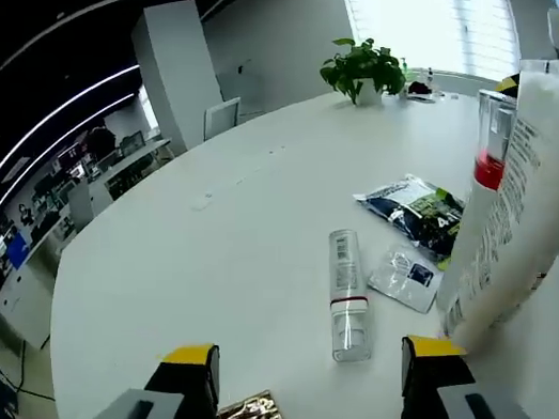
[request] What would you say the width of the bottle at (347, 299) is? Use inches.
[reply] 1.0 inches
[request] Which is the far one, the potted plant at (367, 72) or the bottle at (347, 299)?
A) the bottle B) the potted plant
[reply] B
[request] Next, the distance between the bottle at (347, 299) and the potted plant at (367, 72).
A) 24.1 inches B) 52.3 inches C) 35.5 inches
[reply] C
